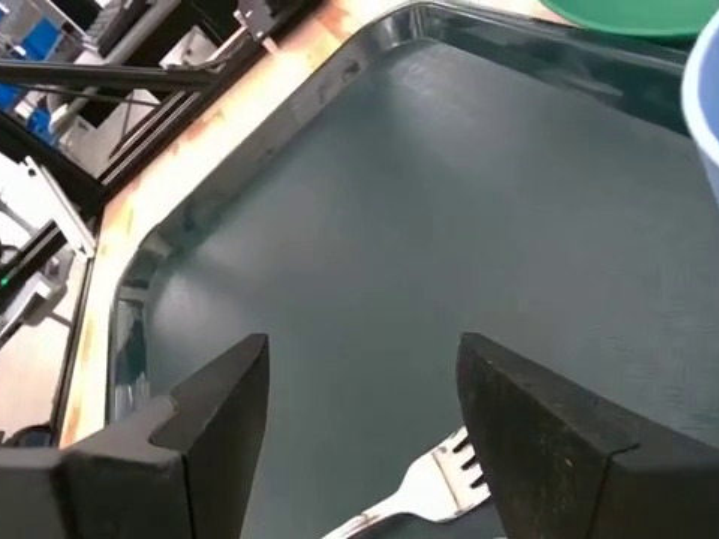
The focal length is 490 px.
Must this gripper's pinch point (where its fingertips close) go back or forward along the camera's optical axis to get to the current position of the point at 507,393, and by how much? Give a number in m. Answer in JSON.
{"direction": "back", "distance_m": 0.025}

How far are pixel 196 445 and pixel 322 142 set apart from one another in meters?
0.35

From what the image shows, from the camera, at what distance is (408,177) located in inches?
11.87

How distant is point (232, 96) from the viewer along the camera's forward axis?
566 millimetres

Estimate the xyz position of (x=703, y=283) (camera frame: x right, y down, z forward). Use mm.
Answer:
(118, 5, 178)

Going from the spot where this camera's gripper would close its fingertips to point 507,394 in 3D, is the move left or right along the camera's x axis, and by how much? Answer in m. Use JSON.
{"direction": "right", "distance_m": 0.024}

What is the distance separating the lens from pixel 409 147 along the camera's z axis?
316 millimetres

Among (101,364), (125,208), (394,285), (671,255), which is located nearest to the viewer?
(671,255)

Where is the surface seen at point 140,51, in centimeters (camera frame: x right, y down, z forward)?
(-41.8, -41.4, 89.0)

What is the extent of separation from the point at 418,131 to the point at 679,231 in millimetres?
170

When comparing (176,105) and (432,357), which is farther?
(176,105)

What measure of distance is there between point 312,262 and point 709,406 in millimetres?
211

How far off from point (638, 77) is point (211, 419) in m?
0.25

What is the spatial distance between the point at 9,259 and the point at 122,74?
355 mm

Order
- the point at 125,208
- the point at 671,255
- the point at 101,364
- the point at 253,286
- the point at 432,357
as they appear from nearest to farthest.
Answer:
the point at 671,255, the point at 432,357, the point at 253,286, the point at 101,364, the point at 125,208

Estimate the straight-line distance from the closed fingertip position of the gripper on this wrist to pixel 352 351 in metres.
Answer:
0.14

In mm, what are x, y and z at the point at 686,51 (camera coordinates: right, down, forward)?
(145, -97, 229)

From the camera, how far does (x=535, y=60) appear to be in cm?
28.9

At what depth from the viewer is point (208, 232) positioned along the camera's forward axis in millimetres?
415

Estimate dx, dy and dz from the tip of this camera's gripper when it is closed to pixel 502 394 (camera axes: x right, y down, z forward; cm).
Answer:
(2.3, 0.2, -2.3)

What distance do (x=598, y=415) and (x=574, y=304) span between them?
0.14 m

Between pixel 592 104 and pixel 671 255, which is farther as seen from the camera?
pixel 592 104

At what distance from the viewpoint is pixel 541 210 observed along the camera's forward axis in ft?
0.76

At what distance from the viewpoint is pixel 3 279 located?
66.5 cm

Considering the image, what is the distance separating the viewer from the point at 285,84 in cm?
49.2

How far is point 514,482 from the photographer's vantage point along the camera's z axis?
0.275 feet

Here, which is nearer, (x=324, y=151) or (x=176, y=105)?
(x=324, y=151)
